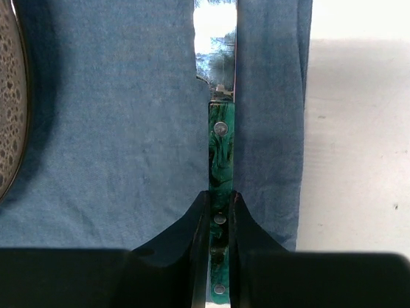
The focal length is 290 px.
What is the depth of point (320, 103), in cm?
14.1
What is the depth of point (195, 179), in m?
0.16
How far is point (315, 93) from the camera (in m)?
0.14
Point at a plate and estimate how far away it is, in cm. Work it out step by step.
Pixel: (9, 95)
Endpoints: (13, 4), (13, 181)
Apparent span = 181 - 4 = 177 px
Physical span: about 8.4 cm
Depth = focal length * physical span / apparent span = 290 * 8.4 / 177 = 13.8 cm
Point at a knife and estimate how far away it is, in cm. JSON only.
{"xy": [221, 139], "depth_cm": 13.1}
